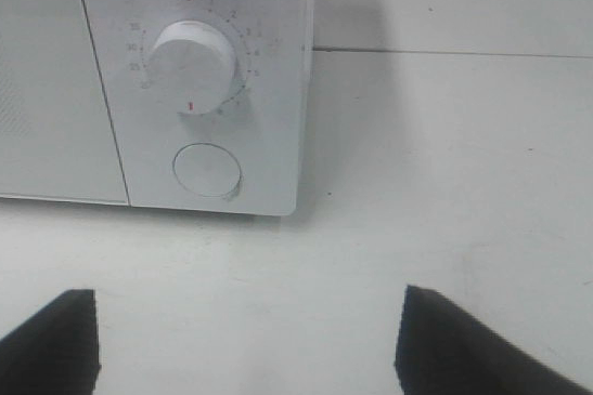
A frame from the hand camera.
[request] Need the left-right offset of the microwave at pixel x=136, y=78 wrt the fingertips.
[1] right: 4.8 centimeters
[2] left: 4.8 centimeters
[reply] 2
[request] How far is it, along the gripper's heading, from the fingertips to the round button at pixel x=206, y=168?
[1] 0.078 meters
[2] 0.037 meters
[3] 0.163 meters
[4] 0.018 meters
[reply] 3
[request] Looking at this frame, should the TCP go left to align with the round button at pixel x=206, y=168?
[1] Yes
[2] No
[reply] 1
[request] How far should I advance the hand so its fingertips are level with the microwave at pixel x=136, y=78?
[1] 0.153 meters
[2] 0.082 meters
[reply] 1
